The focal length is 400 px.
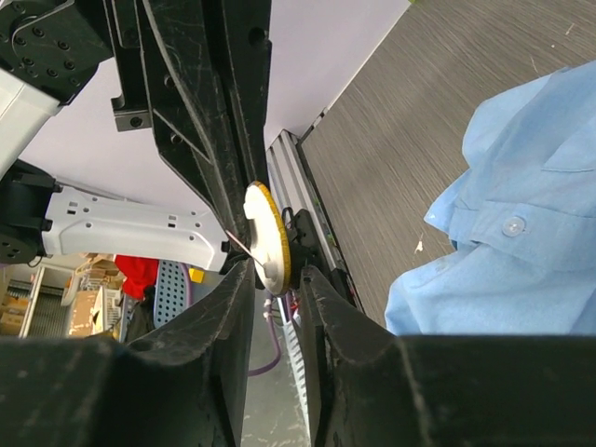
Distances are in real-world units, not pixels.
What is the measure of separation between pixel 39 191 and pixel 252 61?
0.353m

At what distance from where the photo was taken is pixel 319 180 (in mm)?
632

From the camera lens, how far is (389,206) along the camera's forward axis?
0.497 m

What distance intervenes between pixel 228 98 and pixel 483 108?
30.7 cm

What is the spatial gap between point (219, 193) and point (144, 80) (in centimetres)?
6.6

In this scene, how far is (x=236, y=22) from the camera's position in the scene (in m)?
0.153

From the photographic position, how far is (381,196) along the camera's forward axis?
0.514m

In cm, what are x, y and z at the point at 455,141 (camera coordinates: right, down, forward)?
(17.2, -9.0, 44.5)

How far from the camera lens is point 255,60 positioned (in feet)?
0.522

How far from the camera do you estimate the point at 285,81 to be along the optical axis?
27.16 inches

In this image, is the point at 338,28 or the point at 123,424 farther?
the point at 338,28

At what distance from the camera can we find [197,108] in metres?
0.152

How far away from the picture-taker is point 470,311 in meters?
0.263

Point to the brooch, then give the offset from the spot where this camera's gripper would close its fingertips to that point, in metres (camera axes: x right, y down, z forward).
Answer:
(266,237), offset (-0.002, -0.013, -0.010)

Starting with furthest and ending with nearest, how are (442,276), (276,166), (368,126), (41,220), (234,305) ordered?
(276,166) > (368,126) > (41,220) > (442,276) > (234,305)

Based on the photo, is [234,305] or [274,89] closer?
[234,305]

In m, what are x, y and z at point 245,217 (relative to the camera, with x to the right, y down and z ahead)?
(-0.021, -0.002, 0.159)

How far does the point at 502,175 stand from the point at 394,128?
27.0 cm
